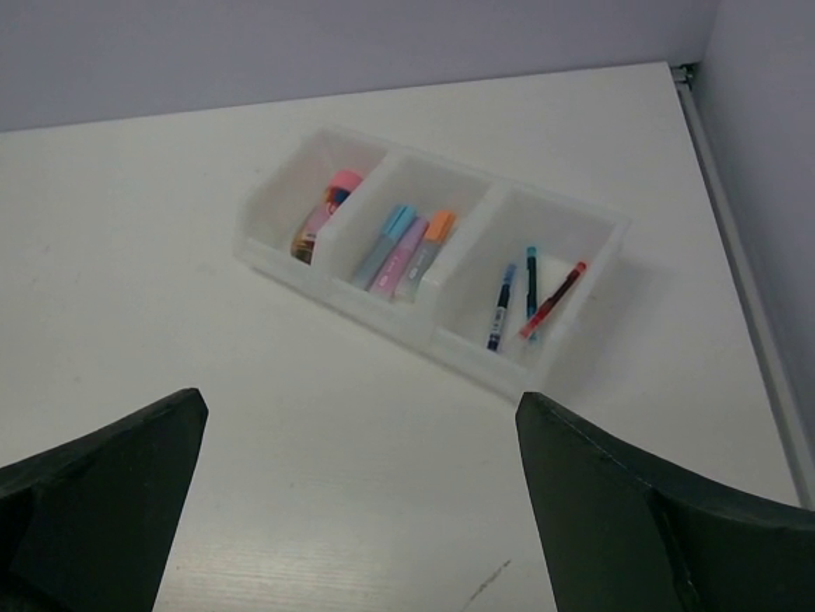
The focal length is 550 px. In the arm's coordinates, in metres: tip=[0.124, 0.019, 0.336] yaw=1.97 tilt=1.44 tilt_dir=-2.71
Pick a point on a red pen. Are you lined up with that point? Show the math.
Red pen: at (539, 318)
Spot straight below the gripper: (458, 584)
Gap right in the picture ≈ 0.092 m
Gap up in the picture ≈ 0.226 m
Picture right, in the arm's axes = (cos(yaw), sin(yaw)) = (cos(1.97), sin(1.97)) = (-0.389, 0.921)
Picture up, in the arm's axes = (-sin(yaw), cos(yaw)) = (-0.921, -0.389)
Move = gap right · picture right + gap up · picture up = 0.092 · (-0.389, 0.921) + 0.226 · (-0.921, -0.389) = (-0.244, -0.003) m
Target = tip + move = (0.124, 0.019) + (-0.244, -0.003) = (-0.120, 0.016) m
Length of the move = √((-0.244)² + (-0.003)²) = 0.244 m
Lined up (within 0.02 m)? 0.244 ≥ 0.02, so no
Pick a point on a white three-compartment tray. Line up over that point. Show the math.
White three-compartment tray: at (504, 216)
Spot straight below the gripper: (458, 584)
Gap right in the picture ≈ 0.070 m
Gap up in the picture ≈ 0.310 m
Picture right, in the arm's axes = (cos(yaw), sin(yaw)) = (cos(1.97), sin(1.97)) = (-0.389, 0.921)
Picture up, in the arm's axes = (-sin(yaw), cos(yaw)) = (-0.921, -0.389)
Move = gap right · picture right + gap up · picture up = 0.070 · (-0.389, 0.921) + 0.310 · (-0.921, -0.389) = (-0.313, -0.056) m
Target = tip + move = (0.124, 0.019) + (-0.313, -0.056) = (-0.189, -0.037) m
Length of the move = √((-0.313)² + (-0.056)²) = 0.318 m
Lined up before the move (within 0.02 m)? 0.318 ≥ 0.02, so no
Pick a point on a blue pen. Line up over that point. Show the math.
Blue pen: at (499, 321)
Spot straight below the gripper: (458, 584)
Gap right in the picture ≈ 0.055 m
Gap up in the picture ≈ 0.231 m
Picture right, in the arm's axes = (cos(yaw), sin(yaw)) = (cos(1.97), sin(1.97)) = (-0.389, 0.921)
Picture up, in the arm's axes = (-sin(yaw), cos(yaw)) = (-0.921, -0.389)
Move = gap right · picture right + gap up · picture up = 0.055 · (-0.389, 0.921) + 0.231 · (-0.921, -0.389) = (-0.234, -0.039) m
Target = tip + move = (0.124, 0.019) + (-0.234, -0.039) = (-0.110, -0.020) m
Length of the move = √((-0.234)² + (-0.039)²) = 0.237 m
Lined up before the move (within 0.02 m)? 0.237 ≥ 0.02, so no
